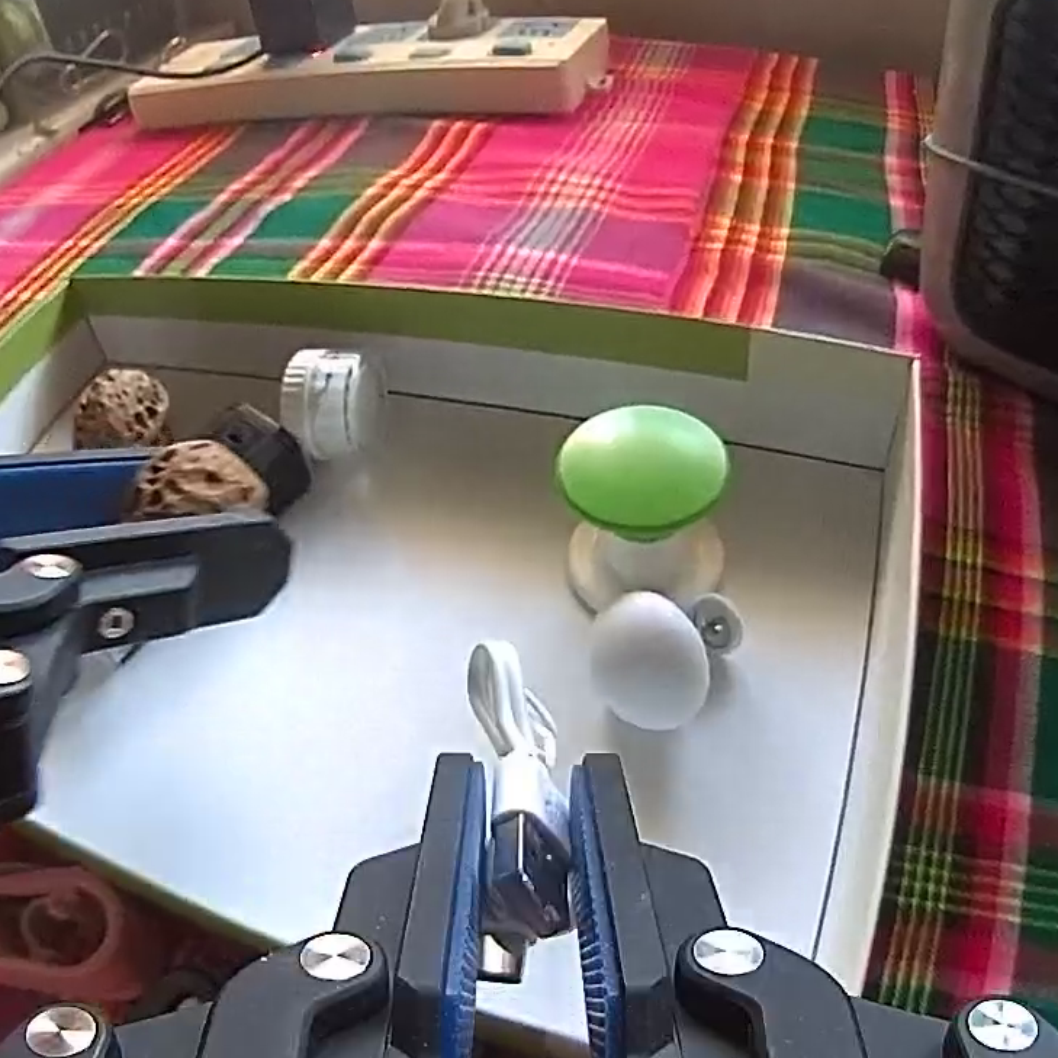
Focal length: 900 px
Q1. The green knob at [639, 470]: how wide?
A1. 3.2 centimetres

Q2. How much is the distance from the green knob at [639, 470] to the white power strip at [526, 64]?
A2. 26.5 centimetres

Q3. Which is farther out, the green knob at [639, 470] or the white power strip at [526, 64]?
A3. The white power strip

